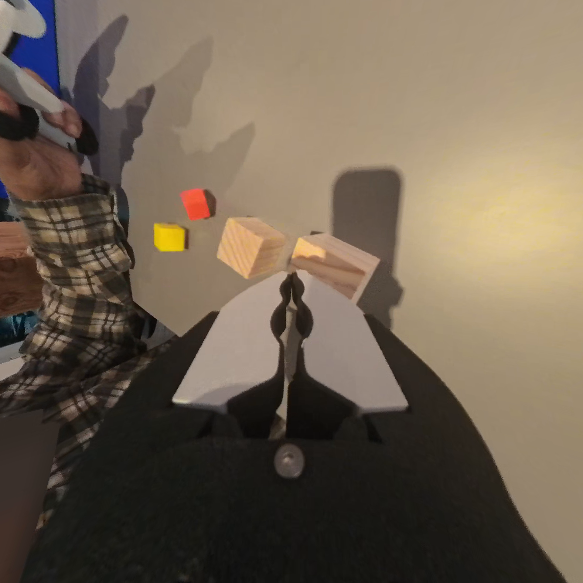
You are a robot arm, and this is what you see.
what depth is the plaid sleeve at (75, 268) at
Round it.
31cm
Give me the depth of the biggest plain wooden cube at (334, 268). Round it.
16cm
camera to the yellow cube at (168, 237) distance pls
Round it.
27cm
